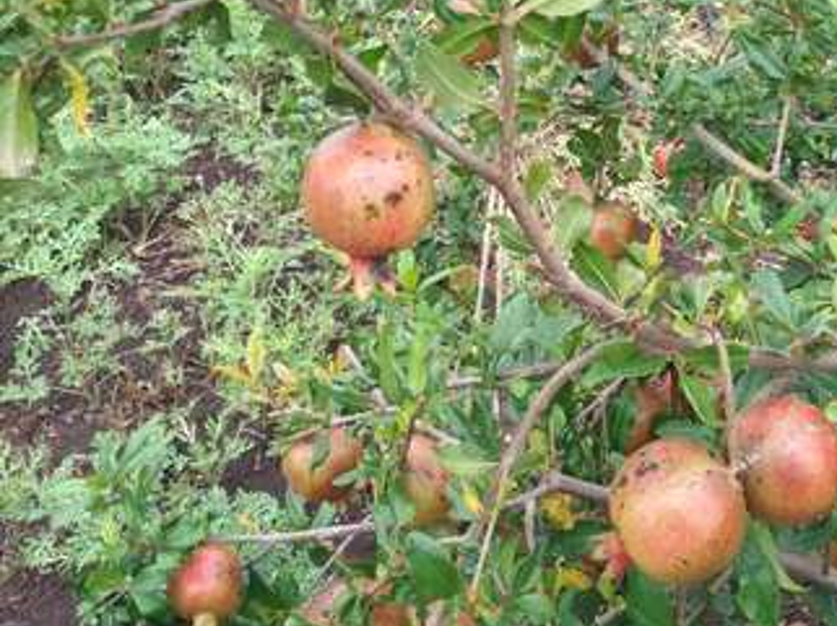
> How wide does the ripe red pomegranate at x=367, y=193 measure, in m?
0.072 meters
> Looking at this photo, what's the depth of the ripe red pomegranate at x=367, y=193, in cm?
114.4 centimeters
